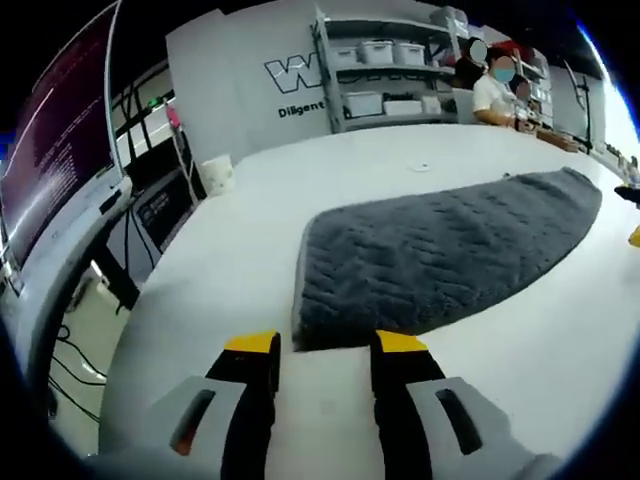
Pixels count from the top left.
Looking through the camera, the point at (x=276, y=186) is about 40.0 centimeters away.
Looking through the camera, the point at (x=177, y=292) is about 19.9 centimeters away.
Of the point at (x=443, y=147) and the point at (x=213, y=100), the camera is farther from the point at (x=213, y=100).
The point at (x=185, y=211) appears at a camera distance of 195.4 centimeters.
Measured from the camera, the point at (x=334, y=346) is 12.8 centimeters away.
